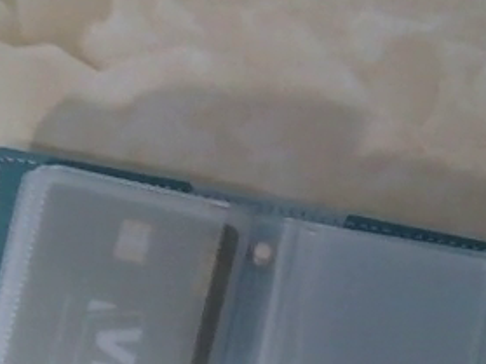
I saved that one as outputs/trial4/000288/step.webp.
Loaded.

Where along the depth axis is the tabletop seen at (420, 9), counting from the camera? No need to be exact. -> 20 cm
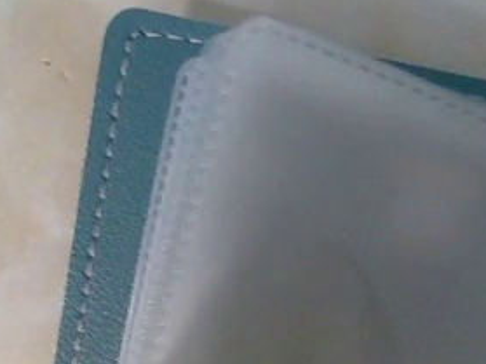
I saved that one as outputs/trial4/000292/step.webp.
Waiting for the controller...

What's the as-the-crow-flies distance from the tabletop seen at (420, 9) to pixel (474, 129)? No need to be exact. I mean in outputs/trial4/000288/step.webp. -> 4 cm
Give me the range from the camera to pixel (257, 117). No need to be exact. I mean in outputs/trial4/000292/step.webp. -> 9 cm
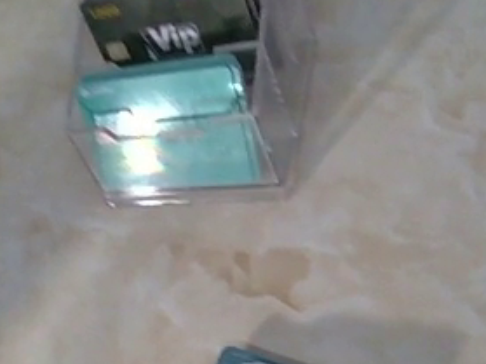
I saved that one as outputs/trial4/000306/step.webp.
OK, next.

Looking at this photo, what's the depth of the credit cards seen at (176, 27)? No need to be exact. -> 34 cm
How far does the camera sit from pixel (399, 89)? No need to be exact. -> 33 cm
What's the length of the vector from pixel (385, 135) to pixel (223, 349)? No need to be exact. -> 12 cm
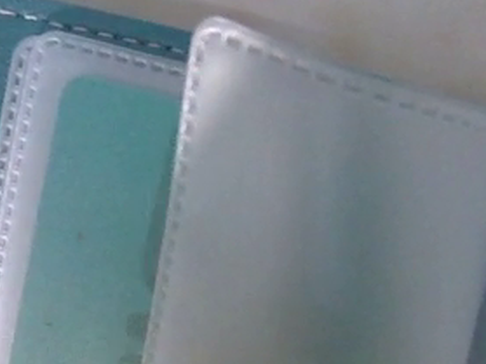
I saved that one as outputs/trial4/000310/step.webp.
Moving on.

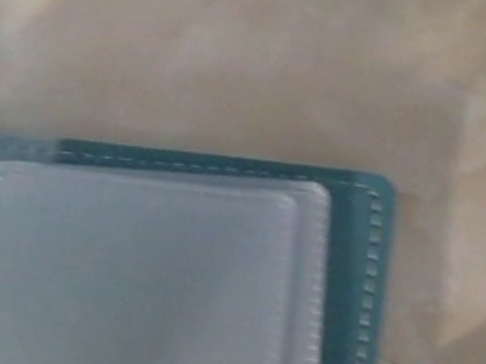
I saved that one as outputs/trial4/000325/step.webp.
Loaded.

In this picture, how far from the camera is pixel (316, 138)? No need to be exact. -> 13 cm
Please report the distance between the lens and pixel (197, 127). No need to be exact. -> 12 cm
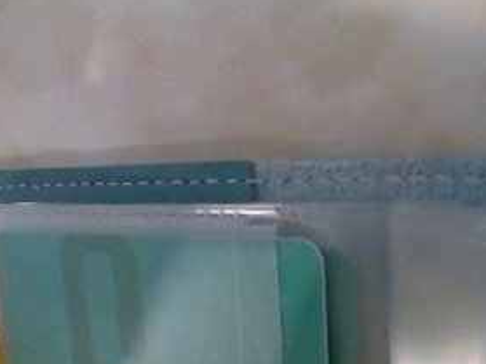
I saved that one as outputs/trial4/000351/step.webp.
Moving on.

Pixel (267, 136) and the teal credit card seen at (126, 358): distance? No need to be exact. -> 4 cm
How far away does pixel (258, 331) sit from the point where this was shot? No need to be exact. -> 9 cm
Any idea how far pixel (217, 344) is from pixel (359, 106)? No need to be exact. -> 3 cm
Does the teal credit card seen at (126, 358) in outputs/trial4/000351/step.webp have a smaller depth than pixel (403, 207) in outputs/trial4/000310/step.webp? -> No
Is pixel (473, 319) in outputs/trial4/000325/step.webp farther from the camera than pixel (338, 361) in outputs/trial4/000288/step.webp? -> No
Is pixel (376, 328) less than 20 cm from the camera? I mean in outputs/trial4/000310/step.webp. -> Yes
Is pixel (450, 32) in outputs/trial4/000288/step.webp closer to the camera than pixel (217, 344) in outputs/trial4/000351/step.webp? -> No
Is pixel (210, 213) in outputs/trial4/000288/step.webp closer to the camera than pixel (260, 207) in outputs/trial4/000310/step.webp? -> No
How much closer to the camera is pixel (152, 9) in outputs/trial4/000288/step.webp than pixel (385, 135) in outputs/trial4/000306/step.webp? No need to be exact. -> 11 cm
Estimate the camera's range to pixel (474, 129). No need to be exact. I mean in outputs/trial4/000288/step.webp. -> 19 cm
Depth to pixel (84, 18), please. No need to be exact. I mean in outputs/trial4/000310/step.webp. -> 9 cm
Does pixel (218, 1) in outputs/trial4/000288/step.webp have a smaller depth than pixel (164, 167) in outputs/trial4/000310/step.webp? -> No
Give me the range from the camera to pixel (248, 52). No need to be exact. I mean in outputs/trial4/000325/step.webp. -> 12 cm
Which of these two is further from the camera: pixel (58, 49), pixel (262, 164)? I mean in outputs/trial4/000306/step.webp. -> Pixel (58, 49)
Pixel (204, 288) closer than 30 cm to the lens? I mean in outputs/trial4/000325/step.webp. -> Yes
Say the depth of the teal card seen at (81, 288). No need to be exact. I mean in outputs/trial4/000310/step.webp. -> 9 cm
